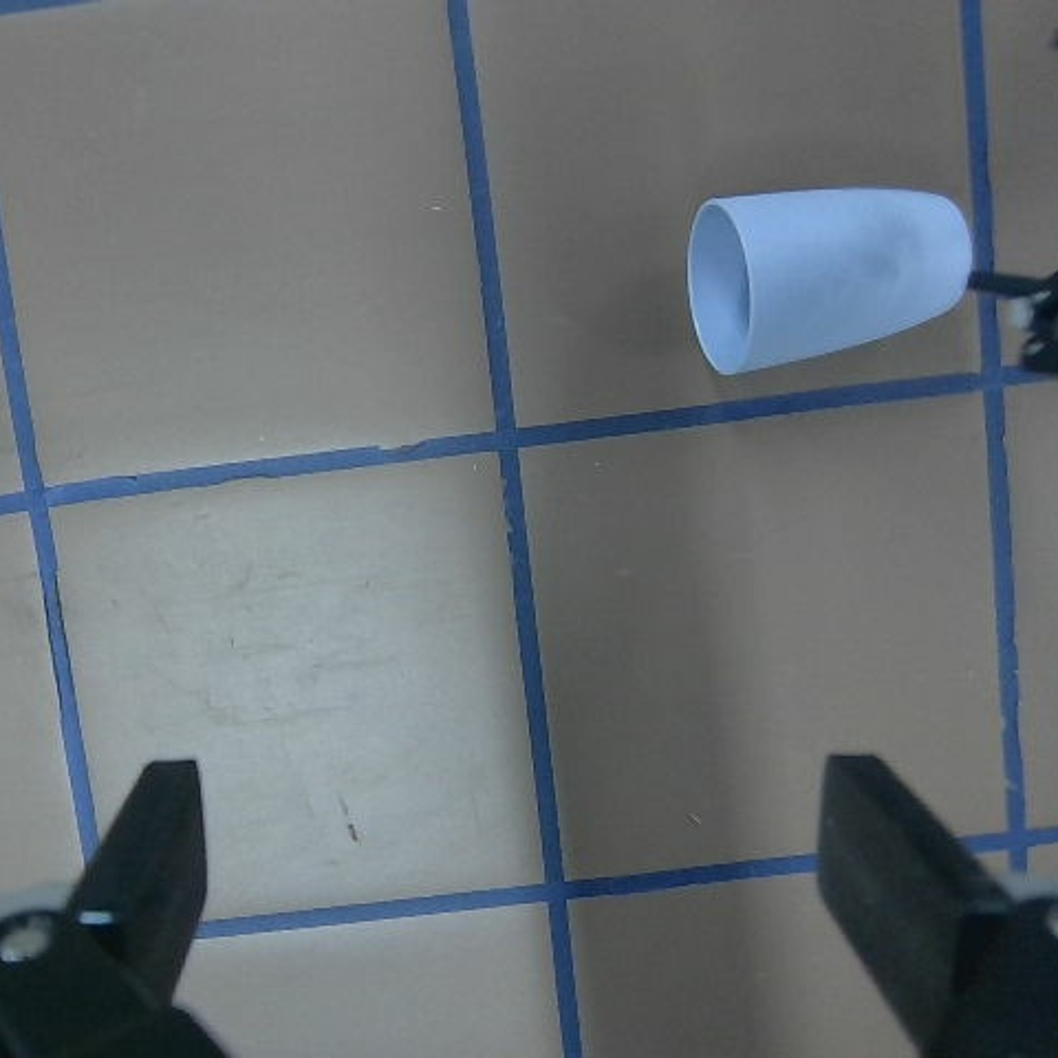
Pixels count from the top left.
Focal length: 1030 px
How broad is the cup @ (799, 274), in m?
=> The cup @ (799, 274): about 0.068 meters.
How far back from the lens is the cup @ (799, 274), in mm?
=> The camera is 426 millimeters from the cup @ (799, 274).
